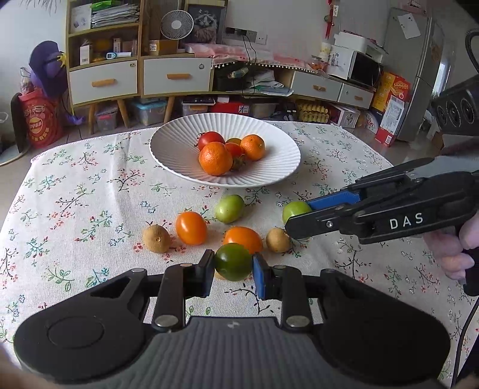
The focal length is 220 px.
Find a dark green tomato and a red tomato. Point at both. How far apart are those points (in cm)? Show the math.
Dark green tomato: pixel (233, 262), depth ≈ 14.6 cm
Red tomato: pixel (210, 134), depth ≈ 30.9 cm
Offset across the image ≈ 14.3 cm
Depth offset = 30.9 - 14.6 = 16.3 cm
Total distance = sqrt(offset across the image^2 + depth offset^2) = sqrt(14.3^2 + 16.3^2) = 21.7 cm
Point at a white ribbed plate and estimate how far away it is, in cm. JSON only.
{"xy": [172, 145], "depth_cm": 29.9}
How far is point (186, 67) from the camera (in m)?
0.956
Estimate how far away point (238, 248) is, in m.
0.153
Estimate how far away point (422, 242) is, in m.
0.255
